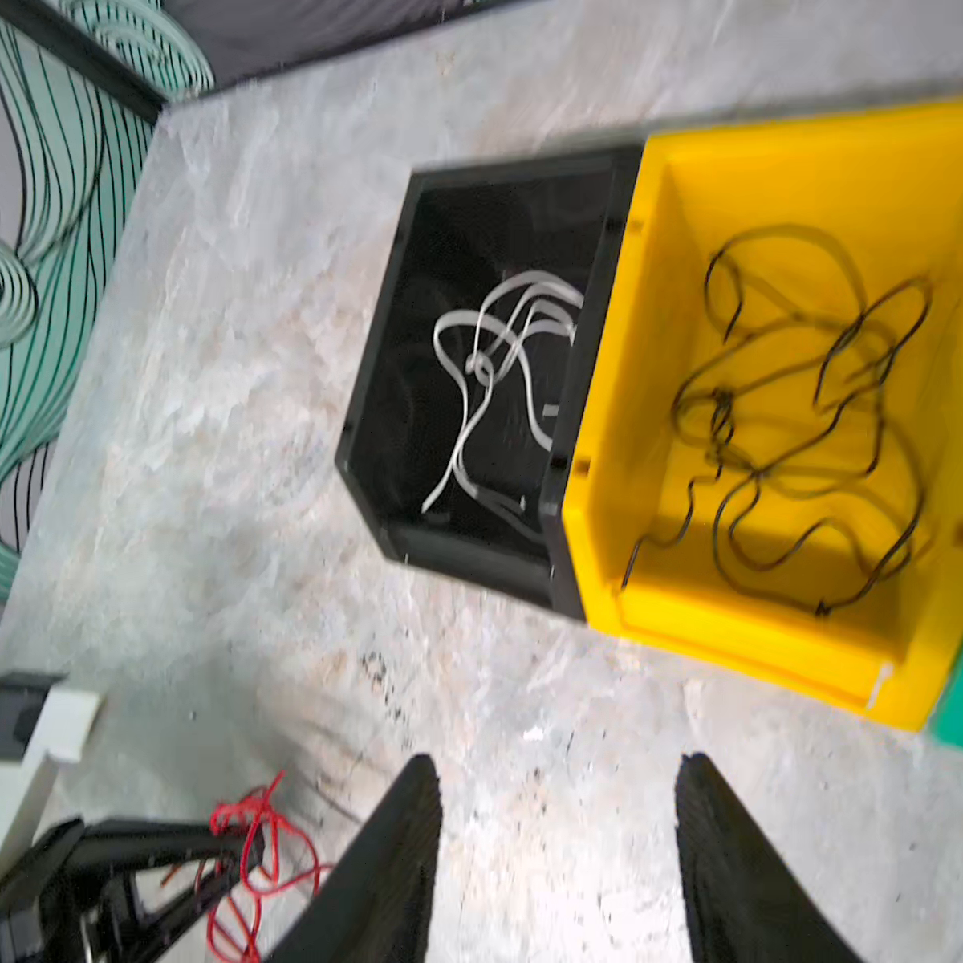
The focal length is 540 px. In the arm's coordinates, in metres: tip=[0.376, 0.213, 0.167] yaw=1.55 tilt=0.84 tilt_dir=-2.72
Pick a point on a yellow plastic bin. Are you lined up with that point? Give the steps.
Yellow plastic bin: at (909, 182)
Spot straight below the gripper: (708, 695)
Gap right in the picture ≈ 0.089 m
Gap up in the picture ≈ 0.158 m
Picture right, in the arm's axes = (cos(yaw), sin(yaw)) = (cos(1.55), sin(1.55)) = (0.021, 1.000)
Picture up, in the arm's axes = (-sin(yaw), cos(yaw)) = (-1.000, 0.021)
Move = gap right × picture right + gap up × picture up = 0.089 × (0.021, 1.000) + 0.158 × (-1.000, 0.021) = (-0.156, 0.092) m
Goal = tip + move = (0.376, 0.213) + (-0.156, 0.092) = (0.220, 0.305) m
Length of the move = √((-0.156)² + 0.092²) = 0.181 m
Lined up (within 0.02 m)? 0.181 ≥ 0.02, so no
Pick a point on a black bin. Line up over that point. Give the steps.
Black bin: at (492, 222)
Spot straight below the gripper: (708, 695)
Gap right in the picture ≈ -0.080 m
Gap up in the picture ≈ 0.212 m
Picture right, in the arm's axes = (cos(yaw), sin(yaw)) = (cos(1.55), sin(1.55)) = (0.021, 1.000)
Picture up, in the arm's axes = (-sin(yaw), cos(yaw)) = (-1.000, 0.021)
Move = gap right × picture right + gap up × picture up = -0.080 × (0.021, 1.000) + 0.212 × (-1.000, 0.021) = (-0.214, -0.076) m
Goal = tip + move = (0.376, 0.213) + (-0.214, -0.076) = (0.162, 0.137) m
Length of the move = √((-0.214)² + (-0.076)²) = 0.227 m
Lined up before the move (within 0.02 m)? 0.227 ≥ 0.02, so no
